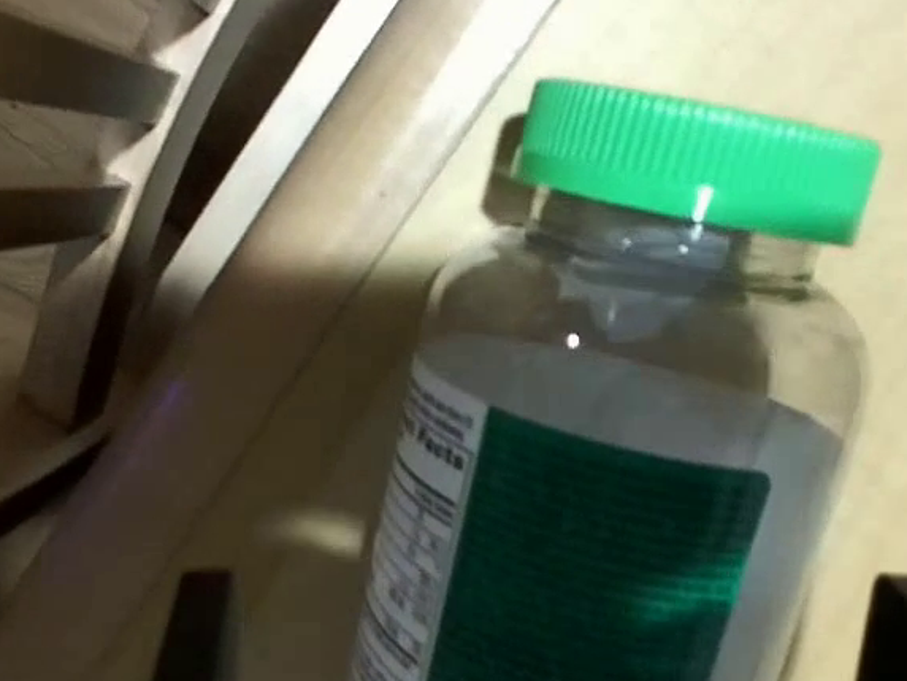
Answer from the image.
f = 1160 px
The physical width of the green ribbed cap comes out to 0.7 in.
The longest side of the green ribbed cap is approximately 2.2 in.
